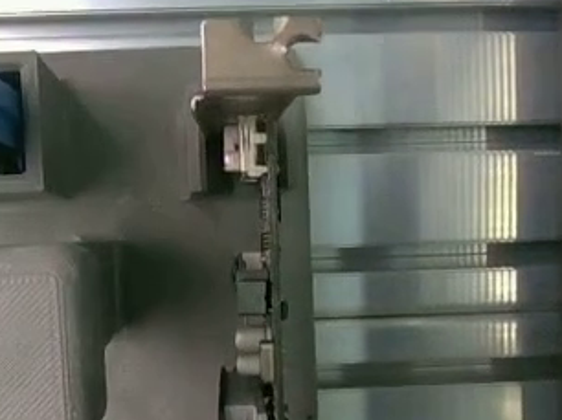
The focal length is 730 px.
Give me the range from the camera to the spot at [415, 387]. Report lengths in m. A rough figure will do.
around 0.25 m

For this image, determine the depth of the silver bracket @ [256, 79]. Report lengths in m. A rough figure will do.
around 0.12 m

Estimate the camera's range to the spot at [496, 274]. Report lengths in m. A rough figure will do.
around 0.25 m

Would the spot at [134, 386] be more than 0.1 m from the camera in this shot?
yes

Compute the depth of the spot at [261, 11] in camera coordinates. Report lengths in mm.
around 247 mm

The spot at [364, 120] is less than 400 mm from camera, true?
yes

